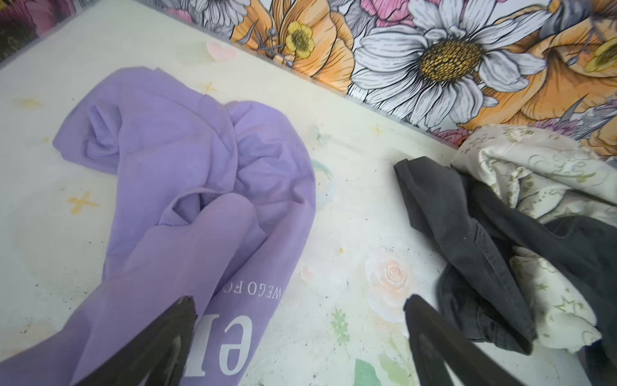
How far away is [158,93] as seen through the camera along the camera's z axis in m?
0.283

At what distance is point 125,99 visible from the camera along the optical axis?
0.254 metres

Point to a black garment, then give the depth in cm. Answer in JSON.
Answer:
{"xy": [468, 234], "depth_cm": 29.2}

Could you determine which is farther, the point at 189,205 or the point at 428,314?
the point at 189,205

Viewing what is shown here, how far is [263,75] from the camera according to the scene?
1.327 ft

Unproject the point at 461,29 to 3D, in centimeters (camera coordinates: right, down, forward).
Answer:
(28.0, -25.3, 37.5)

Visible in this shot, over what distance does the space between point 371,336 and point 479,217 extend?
0.265 m

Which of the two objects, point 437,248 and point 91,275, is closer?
point 91,275

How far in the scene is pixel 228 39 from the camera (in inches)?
17.61

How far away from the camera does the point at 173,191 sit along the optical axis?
0.221 metres

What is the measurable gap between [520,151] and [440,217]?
15.8 centimetres

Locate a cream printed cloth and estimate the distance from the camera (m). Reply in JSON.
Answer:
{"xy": [534, 174], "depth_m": 0.334}

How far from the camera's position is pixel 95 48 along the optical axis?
308 millimetres

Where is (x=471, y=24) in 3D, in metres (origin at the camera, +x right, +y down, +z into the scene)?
(0.291, -0.256, 0.368)

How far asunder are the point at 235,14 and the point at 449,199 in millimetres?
477

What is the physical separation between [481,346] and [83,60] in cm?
66.1

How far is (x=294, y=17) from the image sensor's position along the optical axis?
400 mm

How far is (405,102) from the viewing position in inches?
19.59

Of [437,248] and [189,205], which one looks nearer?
[189,205]
